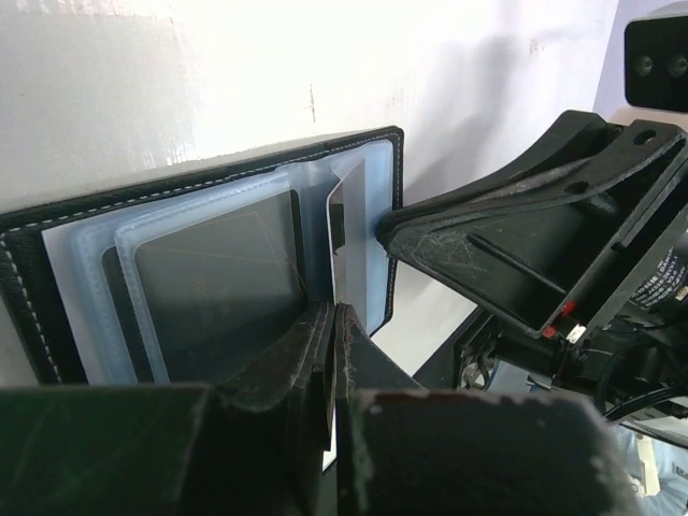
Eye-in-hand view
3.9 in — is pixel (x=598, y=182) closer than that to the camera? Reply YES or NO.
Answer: NO.
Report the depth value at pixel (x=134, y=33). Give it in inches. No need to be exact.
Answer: 4 in.
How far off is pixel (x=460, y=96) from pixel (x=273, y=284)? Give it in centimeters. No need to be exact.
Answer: 15 cm.
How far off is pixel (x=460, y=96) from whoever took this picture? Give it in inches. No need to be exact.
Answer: 9 in.
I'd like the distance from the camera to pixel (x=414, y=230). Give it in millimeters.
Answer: 168 mm.
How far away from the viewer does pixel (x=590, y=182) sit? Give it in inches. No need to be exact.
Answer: 6 in.
